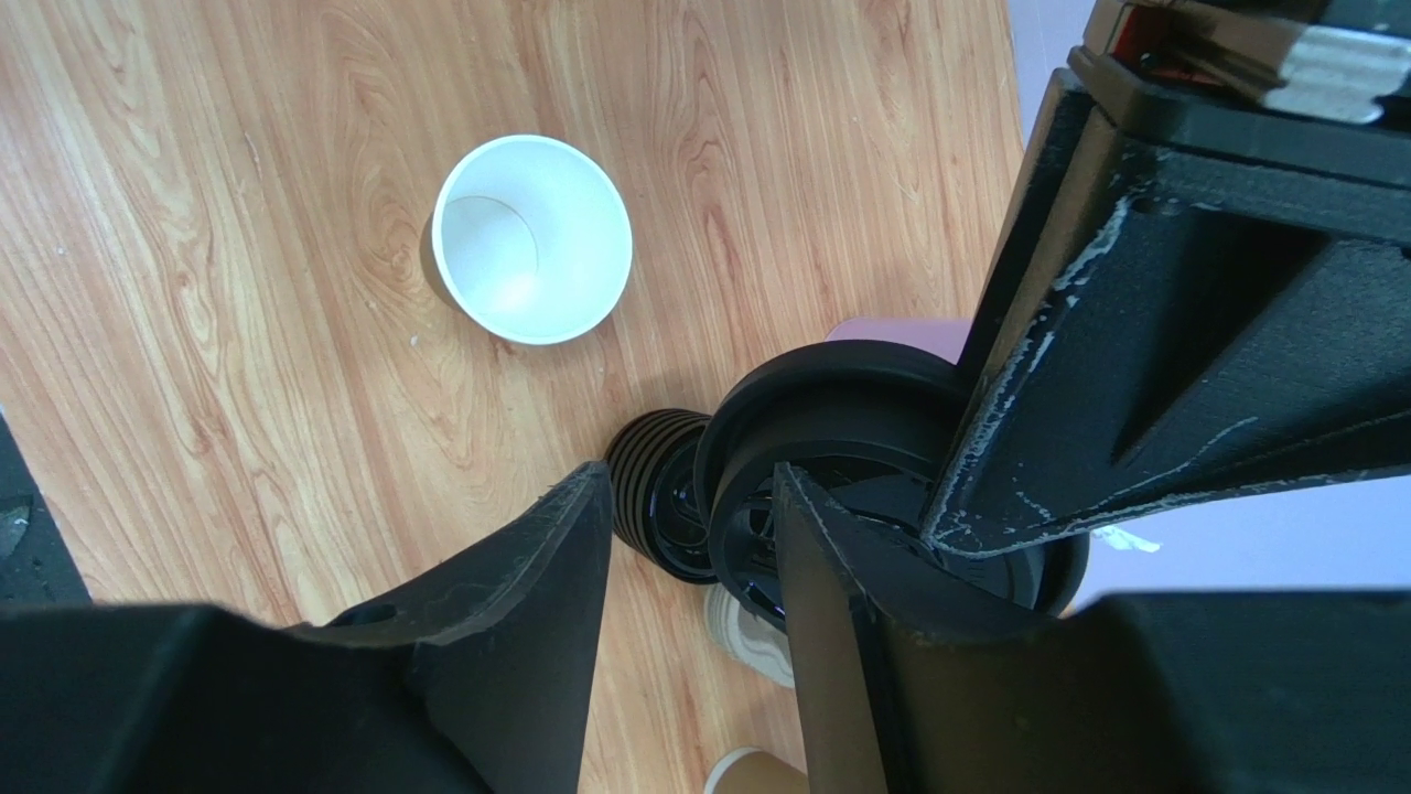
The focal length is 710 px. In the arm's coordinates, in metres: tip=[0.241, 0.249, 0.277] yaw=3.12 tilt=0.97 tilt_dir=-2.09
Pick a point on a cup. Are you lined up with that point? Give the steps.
Cup: pixel (531, 229)
Spot straight below the gripper: (406, 397)
Error right in the image: about 0.065 m
Error up in the image: about 0.089 m
Image right, in the arm's axes = (cos(yaw), sin(yaw)) = (cos(3.12), sin(3.12)) = (-1.000, 0.022)
Image up, in the arm's axes = (-sin(yaw), cos(yaw)) = (-0.022, -1.000)
Move = error right * image right + error up * image up = 0.065 * (-1.000, 0.022) + 0.089 * (-0.022, -1.000) = (-0.067, -0.088) m
Goal = tip + move = (0.241, 0.249) + (-0.067, -0.088) = (0.174, 0.161) m
Distance to move = sqrt((-0.067)^2 + (-0.088)^2) = 0.111 m
Lined up (within 0.02 m)? 0.111 >= 0.02, so no
